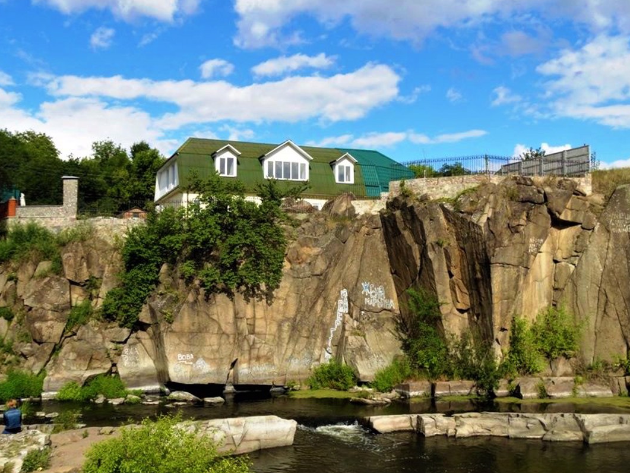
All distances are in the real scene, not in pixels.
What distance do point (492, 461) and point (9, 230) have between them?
1445 inches

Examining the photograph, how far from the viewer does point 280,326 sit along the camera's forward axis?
121 ft

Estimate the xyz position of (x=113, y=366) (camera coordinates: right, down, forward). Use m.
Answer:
(-12.18, 7.89, 36.19)

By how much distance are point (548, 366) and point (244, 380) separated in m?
17.5

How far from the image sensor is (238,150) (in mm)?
50638

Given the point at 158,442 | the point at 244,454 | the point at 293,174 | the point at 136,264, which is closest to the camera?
the point at 158,442

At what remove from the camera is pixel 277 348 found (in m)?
36.5

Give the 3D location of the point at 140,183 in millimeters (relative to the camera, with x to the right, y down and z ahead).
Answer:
(-17706, -5326, 60907)

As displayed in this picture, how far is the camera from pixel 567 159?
4004cm

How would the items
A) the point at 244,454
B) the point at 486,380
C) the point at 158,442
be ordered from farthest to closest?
the point at 486,380 > the point at 244,454 > the point at 158,442

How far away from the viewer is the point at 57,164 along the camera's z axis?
218ft

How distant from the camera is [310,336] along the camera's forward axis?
37245 millimetres

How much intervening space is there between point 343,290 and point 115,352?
14589mm

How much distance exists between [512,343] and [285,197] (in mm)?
17617

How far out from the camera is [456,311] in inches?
1435

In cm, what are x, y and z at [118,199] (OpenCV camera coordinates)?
(-2014, -374, 6145)

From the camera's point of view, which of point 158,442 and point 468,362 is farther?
point 468,362

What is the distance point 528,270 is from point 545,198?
14.1 ft

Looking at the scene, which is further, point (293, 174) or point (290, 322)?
point (293, 174)

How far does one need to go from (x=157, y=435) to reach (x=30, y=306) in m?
25.5

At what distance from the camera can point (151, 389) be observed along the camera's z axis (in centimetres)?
3539

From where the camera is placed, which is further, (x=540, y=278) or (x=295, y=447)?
(x=540, y=278)

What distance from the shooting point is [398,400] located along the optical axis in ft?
110
